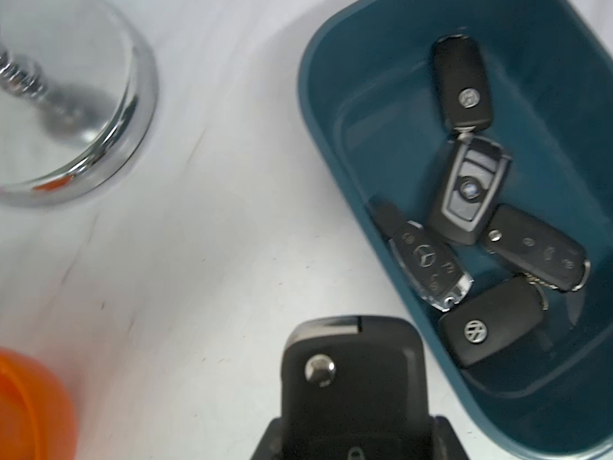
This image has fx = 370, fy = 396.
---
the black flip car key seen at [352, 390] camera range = 3.0 inches
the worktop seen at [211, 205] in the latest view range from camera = 10.0 inches
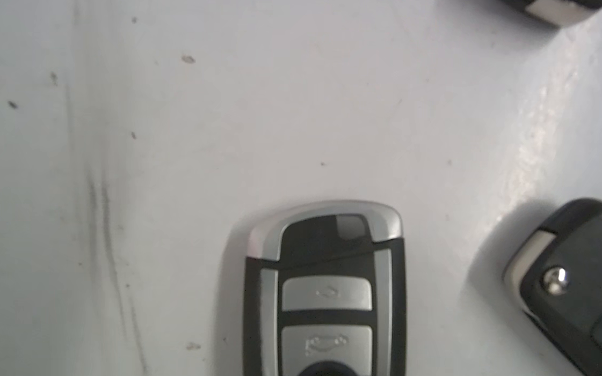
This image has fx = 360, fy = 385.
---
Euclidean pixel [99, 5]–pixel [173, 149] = 1.5 inches
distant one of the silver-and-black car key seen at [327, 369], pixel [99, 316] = pixel [99, 316]
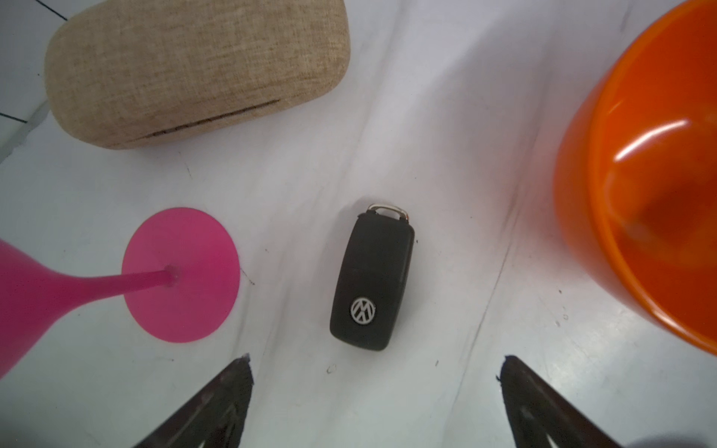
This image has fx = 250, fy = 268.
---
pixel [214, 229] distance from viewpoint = 5.7 inches
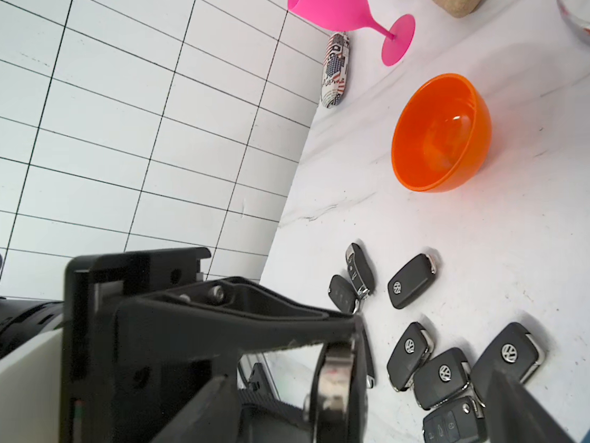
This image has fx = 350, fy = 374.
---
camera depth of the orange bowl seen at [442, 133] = 14.0 inches
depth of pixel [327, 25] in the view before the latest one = 4.6 inches
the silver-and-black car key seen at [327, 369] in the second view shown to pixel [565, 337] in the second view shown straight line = 2.5 inches
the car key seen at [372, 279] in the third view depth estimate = 4.8 inches
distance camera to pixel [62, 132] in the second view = 3.9 inches
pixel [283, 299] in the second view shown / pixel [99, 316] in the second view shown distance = 2.1 inches
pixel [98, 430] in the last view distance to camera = 5.5 inches
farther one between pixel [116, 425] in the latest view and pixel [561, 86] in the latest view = pixel [561, 86] in the latest view
